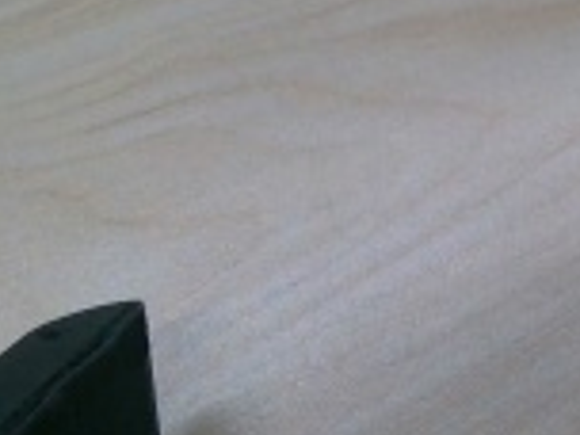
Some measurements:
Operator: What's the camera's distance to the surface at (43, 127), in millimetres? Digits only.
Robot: 139
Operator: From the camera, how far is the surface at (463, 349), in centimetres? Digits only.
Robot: 10.7
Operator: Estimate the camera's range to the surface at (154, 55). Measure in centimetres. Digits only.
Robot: 14.4
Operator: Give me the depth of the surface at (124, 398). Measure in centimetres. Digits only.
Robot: 8.4
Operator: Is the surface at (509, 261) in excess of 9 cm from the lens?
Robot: Yes
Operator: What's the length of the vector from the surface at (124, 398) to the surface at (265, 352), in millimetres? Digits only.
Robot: 30
